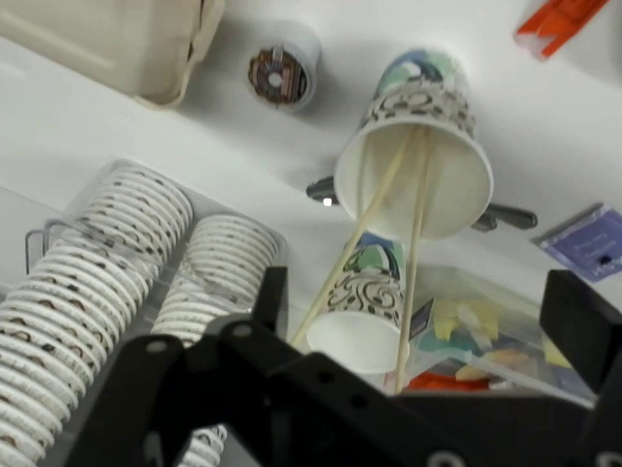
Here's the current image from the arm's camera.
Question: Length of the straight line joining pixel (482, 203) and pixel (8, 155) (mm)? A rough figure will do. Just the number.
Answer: 469

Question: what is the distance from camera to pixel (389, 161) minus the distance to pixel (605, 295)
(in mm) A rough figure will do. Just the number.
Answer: -159

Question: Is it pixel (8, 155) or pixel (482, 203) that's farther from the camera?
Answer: pixel (8, 155)

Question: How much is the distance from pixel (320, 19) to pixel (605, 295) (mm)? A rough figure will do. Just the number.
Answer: 362

